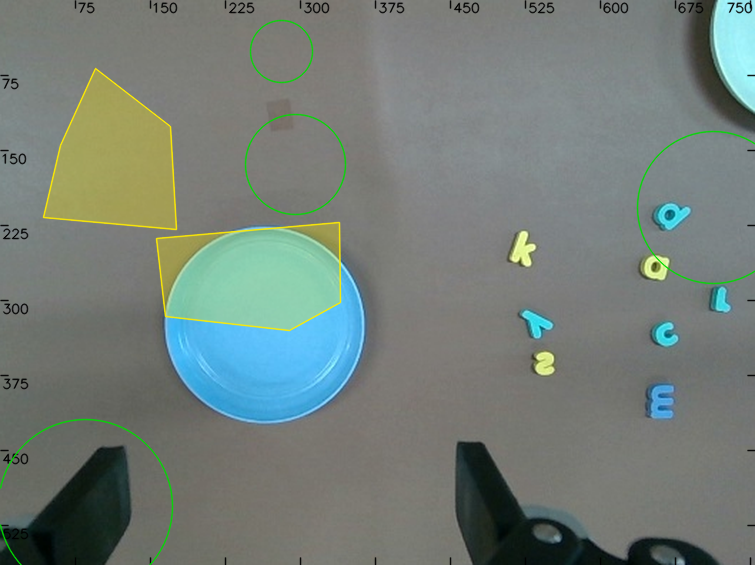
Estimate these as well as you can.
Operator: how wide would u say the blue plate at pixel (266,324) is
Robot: 19.8 cm
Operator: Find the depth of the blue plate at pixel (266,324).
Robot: 56.7 cm
